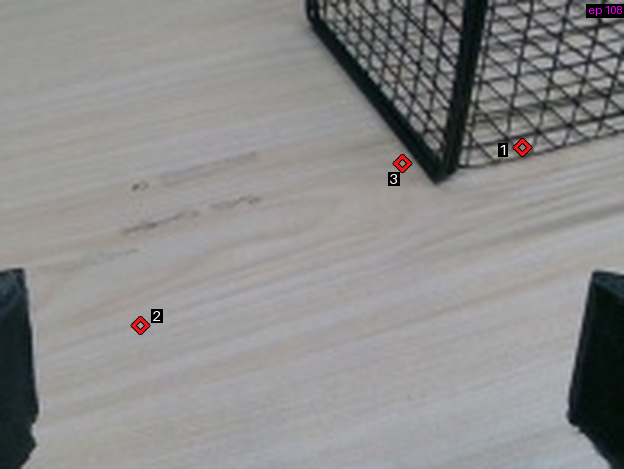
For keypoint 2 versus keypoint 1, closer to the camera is keypoint 2.
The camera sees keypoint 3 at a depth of 28 cm.
